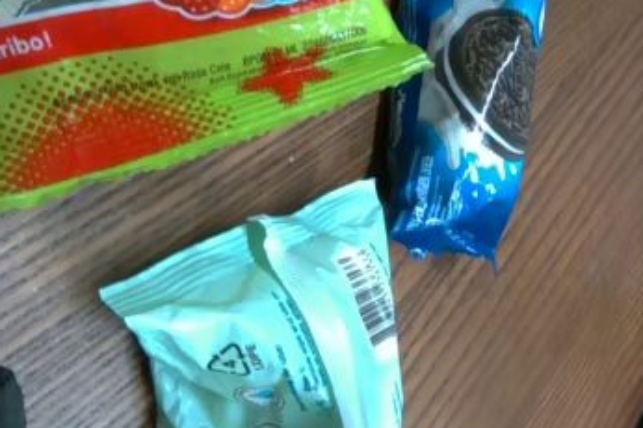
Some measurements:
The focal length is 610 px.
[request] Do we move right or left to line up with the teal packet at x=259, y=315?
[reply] left
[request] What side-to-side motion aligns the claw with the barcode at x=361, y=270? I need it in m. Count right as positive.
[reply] 0.008
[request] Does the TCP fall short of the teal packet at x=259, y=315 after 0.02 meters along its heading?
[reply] yes
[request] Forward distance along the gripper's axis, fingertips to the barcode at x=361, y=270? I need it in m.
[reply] 0.063
